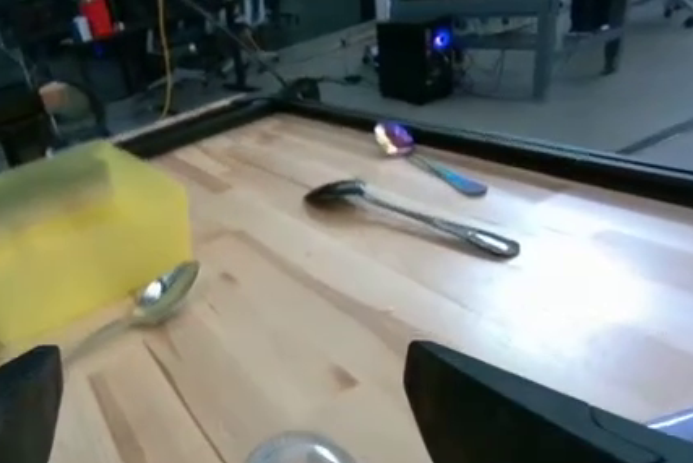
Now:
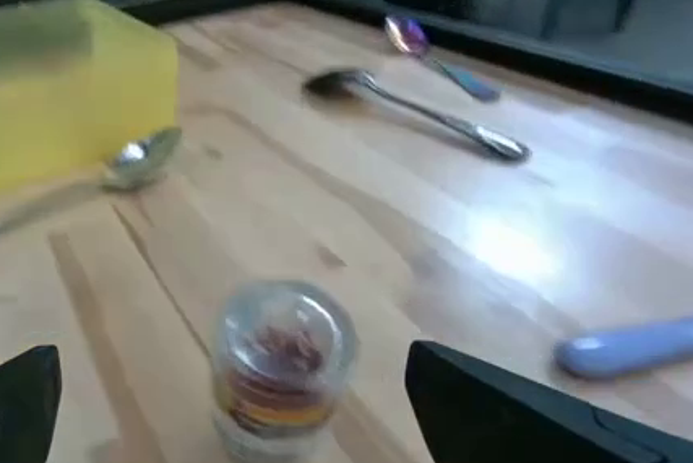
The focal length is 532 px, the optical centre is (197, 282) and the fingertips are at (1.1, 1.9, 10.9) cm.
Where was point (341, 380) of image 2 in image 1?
out of view
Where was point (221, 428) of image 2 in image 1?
out of view
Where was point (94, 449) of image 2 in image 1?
out of view
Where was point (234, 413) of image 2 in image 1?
out of view
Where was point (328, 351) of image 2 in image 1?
out of view
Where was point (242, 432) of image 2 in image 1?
out of view
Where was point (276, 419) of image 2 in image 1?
out of view
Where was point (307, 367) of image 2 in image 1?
out of view
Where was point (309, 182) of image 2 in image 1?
[317, 300]
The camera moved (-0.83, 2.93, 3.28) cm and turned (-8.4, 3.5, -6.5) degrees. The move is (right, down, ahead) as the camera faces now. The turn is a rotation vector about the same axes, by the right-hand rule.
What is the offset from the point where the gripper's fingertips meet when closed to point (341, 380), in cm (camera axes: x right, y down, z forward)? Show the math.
Match in image 1: out of view, so can't triangulate
Depth by eye: about 15.4 cm
Right of the camera = (x - centre x) * depth / focal length = (341 - 197) * 15.4 / 532 = 4.2 cm
Down from the camera = (y - centre y) * depth / focal length = (380 - 282) * 15.4 / 532 = 2.8 cm
Offset = (right, down, depth) - fingertips = (4.2, 2.8, 15.4) - (1.1, 1.9, 10.9) = (3.1, 0.9, 4.5) cm
Is that point where the fingertips would close? no
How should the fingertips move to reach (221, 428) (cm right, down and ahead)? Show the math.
Match in image 1: out of view, so can't triangulate
Depth by eye: about 19.6 cm
Right of the camera = (x - centre x) * depth / focal length = (221 - 197) * 19.6 / 532 = 0.9 cm
Down from the camera = (y - centre y) * depth / focal length = (428 - 282) * 19.6 / 532 = 5.4 cm
Offset = (right, down, depth) - fingertips = (0.9, 5.4, 19.6) - (1.1, 1.9, 10.9) = (-0.2, 3.5, 8.7) cm
Is that point where the fingertips would close? no
